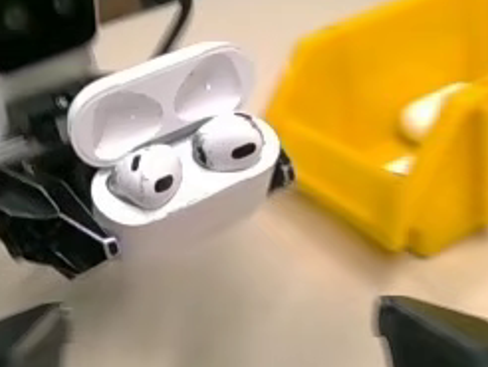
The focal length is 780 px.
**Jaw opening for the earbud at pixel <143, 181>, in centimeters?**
About 1.6cm.

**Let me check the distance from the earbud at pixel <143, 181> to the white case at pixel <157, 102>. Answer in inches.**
About 0.8in.

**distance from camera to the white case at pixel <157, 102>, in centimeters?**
About 20.8cm.

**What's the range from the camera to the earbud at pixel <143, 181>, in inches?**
About 8.1in.

